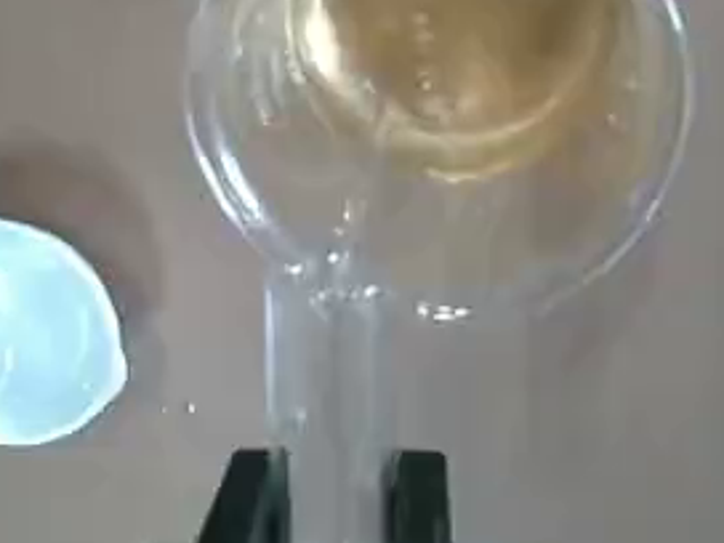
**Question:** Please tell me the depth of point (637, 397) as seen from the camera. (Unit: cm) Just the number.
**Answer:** 28.8

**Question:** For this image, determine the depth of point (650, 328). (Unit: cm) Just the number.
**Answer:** 27.8

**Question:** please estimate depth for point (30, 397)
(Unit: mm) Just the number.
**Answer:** 287

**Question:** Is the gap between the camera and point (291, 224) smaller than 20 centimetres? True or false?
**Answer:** false

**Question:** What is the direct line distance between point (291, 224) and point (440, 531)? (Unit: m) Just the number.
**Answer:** 0.142

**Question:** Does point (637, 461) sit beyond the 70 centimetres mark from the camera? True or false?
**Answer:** false

